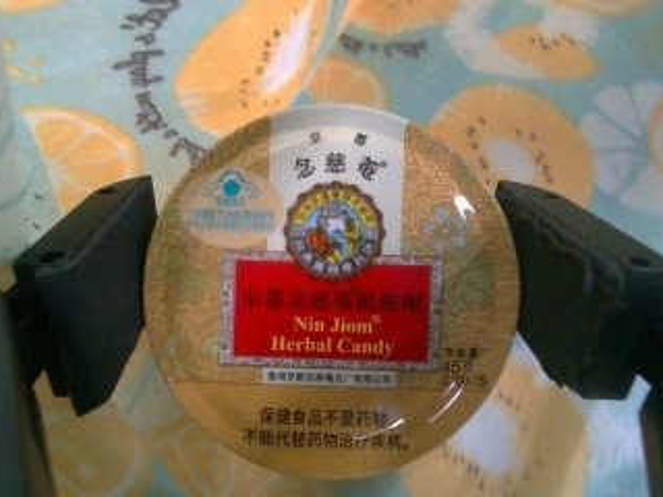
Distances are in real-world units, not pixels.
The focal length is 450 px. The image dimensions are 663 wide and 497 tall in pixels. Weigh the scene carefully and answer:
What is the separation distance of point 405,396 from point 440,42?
0.111 meters

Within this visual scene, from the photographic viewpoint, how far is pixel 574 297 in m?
0.076

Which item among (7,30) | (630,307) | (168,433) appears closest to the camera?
(630,307)

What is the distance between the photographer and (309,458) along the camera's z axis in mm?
76

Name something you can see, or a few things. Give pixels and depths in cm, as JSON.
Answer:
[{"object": "round candy tin", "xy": [330, 297], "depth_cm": 7.7}]

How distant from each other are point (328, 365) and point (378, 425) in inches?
0.52

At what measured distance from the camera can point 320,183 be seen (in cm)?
7.6

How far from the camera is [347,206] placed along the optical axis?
77 millimetres

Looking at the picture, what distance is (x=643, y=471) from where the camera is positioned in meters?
0.113

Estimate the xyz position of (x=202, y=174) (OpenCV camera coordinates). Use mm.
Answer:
(-22, -13, 75)

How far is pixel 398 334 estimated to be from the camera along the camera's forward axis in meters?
0.078

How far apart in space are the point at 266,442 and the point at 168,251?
0.037m

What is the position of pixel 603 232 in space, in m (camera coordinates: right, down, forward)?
(0.046, -0.003, 0.080)

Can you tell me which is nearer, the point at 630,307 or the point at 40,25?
the point at 630,307

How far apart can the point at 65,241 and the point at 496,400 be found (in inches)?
4.05

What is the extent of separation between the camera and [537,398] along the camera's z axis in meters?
0.116

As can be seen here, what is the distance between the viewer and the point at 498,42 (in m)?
0.143
